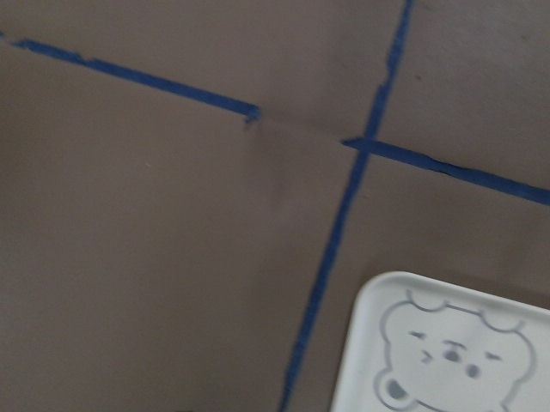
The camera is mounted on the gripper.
What's the range from the camera to point 86,44 in centimetres? Digits only.
Answer: 36.4
Determine the distance from point 350,343 to point 188,34. Give it in centimetres. Digits only.
Answer: 28.4
What's the depth of point 188,34 in this frame in centimetres? Digits only.
Answer: 33.8
